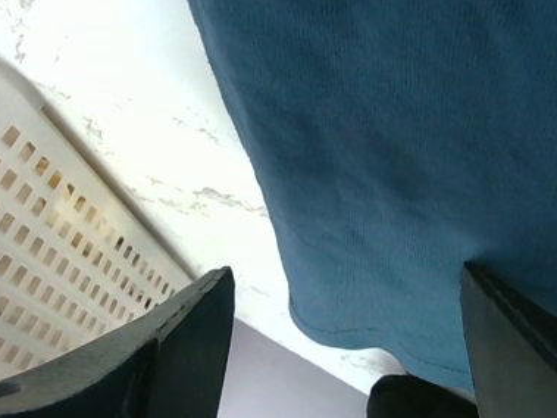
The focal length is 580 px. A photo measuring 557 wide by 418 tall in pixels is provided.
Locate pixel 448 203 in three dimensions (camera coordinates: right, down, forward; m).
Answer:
(0.035, -0.001, 0.116)

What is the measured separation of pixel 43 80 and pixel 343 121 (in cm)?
16.1

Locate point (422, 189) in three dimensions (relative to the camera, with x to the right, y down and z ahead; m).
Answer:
(0.030, -0.004, 0.117)

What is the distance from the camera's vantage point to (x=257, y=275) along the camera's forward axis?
0.301 m

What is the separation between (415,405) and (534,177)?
19.0cm

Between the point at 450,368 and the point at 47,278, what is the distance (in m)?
0.181

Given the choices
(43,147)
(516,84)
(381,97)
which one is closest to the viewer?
(516,84)

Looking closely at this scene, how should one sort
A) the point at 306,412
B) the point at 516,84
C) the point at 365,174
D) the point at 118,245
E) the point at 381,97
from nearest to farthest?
the point at 516,84, the point at 381,97, the point at 365,174, the point at 118,245, the point at 306,412

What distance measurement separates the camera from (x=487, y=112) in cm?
9.0

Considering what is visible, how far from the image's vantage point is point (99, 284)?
30.8 centimetres

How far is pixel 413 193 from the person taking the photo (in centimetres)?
12.0

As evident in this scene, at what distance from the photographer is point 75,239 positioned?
286mm

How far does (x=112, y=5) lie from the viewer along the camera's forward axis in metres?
0.145

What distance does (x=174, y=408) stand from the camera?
102 mm

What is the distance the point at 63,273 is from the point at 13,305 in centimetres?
3.0

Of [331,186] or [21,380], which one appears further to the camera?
[331,186]

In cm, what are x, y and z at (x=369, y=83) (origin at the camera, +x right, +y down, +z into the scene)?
(1.6, -2.2, 10.2)

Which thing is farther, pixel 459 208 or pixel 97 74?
pixel 97 74

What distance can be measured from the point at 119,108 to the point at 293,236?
0.271ft

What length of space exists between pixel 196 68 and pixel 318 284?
83mm

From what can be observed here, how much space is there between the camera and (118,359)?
0.290ft

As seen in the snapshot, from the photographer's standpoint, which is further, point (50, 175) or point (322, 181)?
point (50, 175)

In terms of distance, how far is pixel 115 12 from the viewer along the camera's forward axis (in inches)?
5.83
